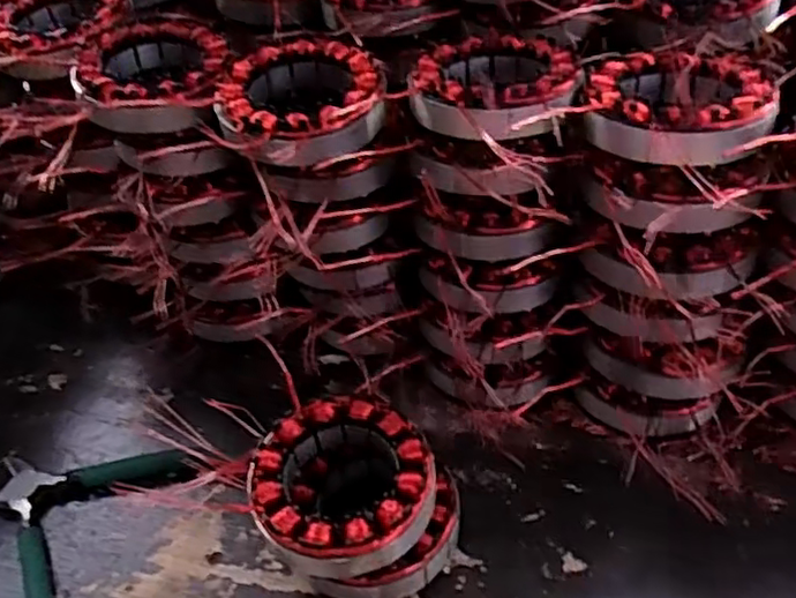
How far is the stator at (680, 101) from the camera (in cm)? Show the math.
Opposite edges: (582, 102), (780, 102)
Actual span ≈ 9.3 cm
Span in pixels = 780 - 582 = 198 px
Focal length ≈ 740 px
Distance from the camera = focal length * actual span / span in pixels = 740 * 9.3 / 198 = 34.8 cm
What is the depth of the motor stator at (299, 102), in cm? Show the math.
Opposite edges: (214, 102), (385, 102)
Actual span ≈ 9.1 cm
Span in pixels = 385 - 214 = 171 px
Distance from the camera = focal length * actual span / span in pixels = 740 * 9.1 / 171 = 39.4 cm
